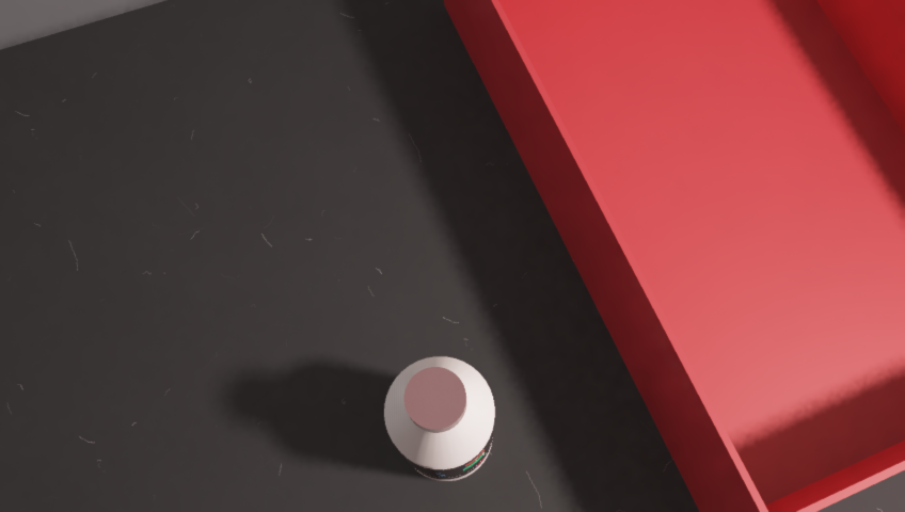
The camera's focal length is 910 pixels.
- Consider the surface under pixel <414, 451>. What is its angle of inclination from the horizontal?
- 60 deg
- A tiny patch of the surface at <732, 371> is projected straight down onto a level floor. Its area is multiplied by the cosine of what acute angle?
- 0 deg
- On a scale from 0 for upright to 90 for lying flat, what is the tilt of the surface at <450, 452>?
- 30 deg
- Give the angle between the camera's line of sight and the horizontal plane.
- 72 deg
